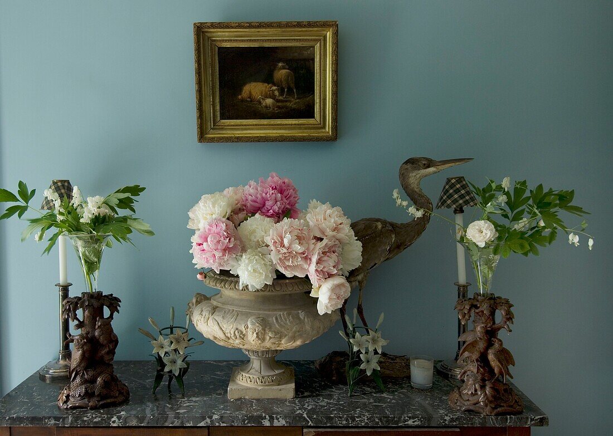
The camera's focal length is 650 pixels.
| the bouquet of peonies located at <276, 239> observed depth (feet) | 5 |
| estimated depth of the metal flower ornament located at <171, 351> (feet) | 6 |
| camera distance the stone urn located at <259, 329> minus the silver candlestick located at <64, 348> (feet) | -1 |
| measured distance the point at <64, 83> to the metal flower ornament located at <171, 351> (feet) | 3 |
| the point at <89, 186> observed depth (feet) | 7 |
